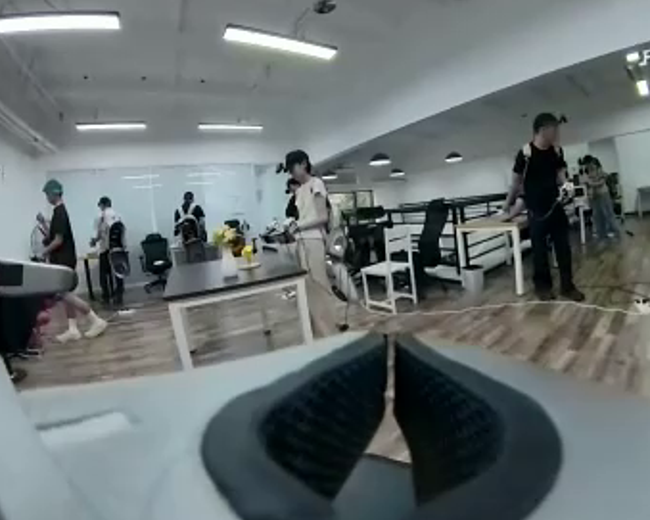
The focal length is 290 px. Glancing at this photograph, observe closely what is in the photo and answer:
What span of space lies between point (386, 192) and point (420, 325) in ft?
13.337

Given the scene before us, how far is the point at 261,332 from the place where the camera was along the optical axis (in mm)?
3040

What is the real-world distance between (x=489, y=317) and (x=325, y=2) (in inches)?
125.18

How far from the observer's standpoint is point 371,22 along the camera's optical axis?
303.2cm

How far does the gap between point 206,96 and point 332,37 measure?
3.202m

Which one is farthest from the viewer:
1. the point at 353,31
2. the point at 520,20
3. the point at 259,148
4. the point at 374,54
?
the point at 259,148

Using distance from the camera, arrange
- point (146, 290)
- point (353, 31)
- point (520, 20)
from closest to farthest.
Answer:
point (520, 20), point (353, 31), point (146, 290)

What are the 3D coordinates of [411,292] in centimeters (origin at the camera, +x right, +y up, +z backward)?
(97.3, -39.8, -328.2)

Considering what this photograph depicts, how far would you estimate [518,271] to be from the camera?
100.46 inches

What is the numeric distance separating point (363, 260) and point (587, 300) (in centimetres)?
249.2

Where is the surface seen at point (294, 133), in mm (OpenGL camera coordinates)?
(-795, 2863, -6340)

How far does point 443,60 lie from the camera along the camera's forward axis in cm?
279.5

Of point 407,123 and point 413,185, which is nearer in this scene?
point 407,123

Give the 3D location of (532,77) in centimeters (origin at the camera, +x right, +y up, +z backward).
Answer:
(198.4, 172.9, -197.3)

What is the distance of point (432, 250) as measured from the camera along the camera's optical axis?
3303 millimetres

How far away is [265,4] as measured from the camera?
275.5cm

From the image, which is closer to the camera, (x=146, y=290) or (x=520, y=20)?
(x=520, y=20)

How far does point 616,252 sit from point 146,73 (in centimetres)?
814.0

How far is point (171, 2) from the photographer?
2561mm

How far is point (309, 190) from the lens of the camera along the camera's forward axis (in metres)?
2.184

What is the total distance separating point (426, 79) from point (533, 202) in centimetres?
215.4

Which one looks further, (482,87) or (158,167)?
(158,167)

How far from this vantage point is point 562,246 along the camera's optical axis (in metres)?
2.193
